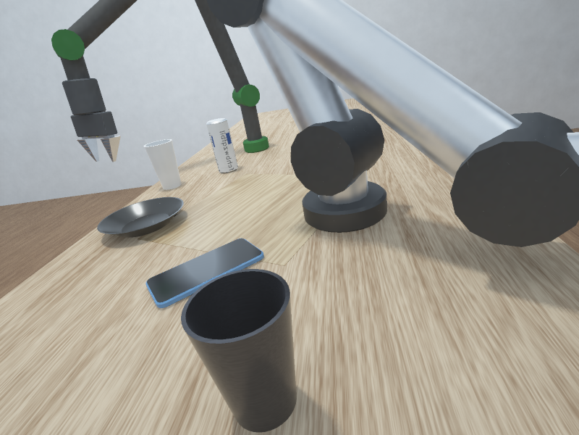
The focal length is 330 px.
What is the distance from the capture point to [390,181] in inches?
25.13

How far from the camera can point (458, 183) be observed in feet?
1.035

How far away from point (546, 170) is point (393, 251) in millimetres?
190

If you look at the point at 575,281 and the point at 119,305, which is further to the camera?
the point at 119,305

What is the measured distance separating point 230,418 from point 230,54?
90.3cm

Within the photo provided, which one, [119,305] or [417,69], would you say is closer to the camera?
[417,69]

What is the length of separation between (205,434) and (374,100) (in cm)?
35.1

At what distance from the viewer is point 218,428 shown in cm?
25.2

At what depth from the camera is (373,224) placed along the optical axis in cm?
48.7

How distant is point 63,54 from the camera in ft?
2.393

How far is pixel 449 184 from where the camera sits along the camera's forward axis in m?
0.582

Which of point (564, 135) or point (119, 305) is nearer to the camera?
point (564, 135)

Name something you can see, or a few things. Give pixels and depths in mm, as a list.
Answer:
- cup (164, 163): 798 mm
- phone (201, 271): 440 mm
- can (222, 145): 842 mm

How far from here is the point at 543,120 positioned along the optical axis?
12.64 inches

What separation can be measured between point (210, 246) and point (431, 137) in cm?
34.6

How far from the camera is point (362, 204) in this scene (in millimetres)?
481

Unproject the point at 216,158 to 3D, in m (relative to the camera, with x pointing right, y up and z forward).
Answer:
(-0.189, 0.153, 0.864)

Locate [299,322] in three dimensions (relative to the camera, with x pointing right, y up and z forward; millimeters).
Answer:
(11, -107, 337)
